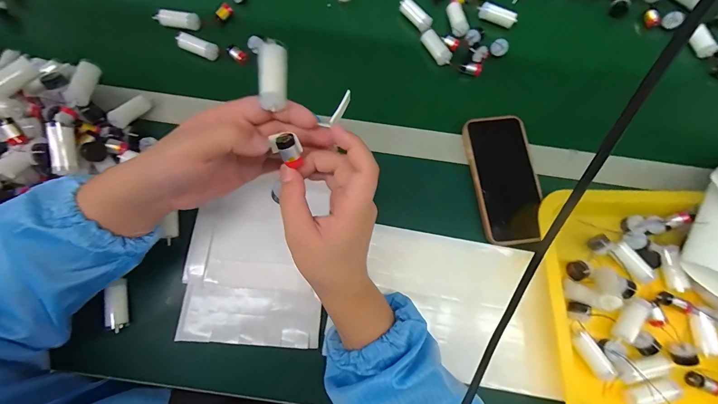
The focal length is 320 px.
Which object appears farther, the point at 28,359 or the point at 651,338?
the point at 651,338

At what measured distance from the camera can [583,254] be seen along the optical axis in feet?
1.233

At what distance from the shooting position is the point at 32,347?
11.46 inches

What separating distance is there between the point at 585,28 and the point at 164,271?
721mm

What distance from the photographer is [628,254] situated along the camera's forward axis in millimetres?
358

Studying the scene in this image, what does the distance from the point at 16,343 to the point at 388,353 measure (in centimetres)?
32.3

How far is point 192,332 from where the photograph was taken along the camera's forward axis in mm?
346

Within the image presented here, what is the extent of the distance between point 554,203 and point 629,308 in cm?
13.7

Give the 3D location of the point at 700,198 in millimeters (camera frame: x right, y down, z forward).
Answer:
(391, -4, 369)

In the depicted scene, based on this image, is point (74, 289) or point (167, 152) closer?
point (167, 152)

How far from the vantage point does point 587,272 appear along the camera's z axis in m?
0.349

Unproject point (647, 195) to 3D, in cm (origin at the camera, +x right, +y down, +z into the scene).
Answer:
(33.8, -0.7, 37.8)

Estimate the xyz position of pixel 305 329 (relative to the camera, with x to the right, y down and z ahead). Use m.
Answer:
(-0.059, 0.139, 0.351)

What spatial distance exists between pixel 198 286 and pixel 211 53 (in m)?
0.315

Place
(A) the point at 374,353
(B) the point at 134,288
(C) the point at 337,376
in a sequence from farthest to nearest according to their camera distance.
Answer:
(B) the point at 134,288, (C) the point at 337,376, (A) the point at 374,353

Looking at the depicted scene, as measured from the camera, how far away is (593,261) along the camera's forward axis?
1.217ft

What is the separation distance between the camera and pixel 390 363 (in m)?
0.272

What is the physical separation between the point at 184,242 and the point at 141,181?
14.0 cm

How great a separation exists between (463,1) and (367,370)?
0.502m

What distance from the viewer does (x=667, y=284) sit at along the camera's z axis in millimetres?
367

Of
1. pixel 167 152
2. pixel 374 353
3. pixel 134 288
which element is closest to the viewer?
pixel 167 152

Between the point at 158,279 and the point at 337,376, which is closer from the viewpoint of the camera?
the point at 337,376

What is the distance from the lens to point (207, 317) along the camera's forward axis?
35.6 cm
